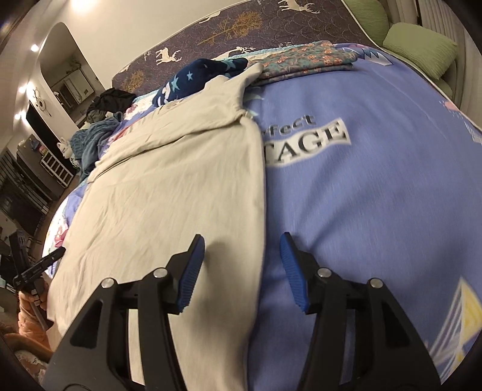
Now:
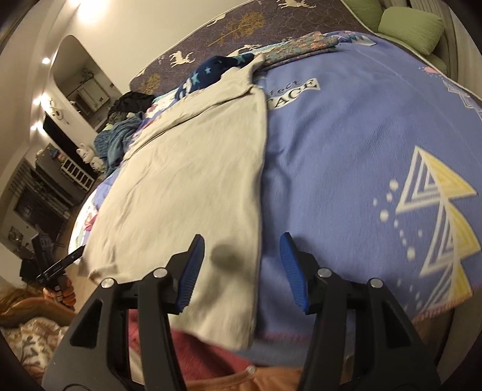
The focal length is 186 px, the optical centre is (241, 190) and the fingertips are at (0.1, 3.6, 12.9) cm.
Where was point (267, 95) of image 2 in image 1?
[264, 132]
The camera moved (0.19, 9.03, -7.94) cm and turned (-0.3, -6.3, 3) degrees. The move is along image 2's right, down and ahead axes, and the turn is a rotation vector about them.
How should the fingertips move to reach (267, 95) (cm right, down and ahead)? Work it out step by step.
In image 1: (264, 132)
Lens distortion: too large to triangulate
Depth by eye: about 27.7 cm
Right of the camera: about 4.3 cm
Down from the camera: about -15.9 cm
From the fingertips = (right, down, depth) - fingertips = (4.3, -15.9, 27.7) - (0.1, 3.6, 12.9) = (4.2, -19.5, 14.8) cm
Between the fingers? no
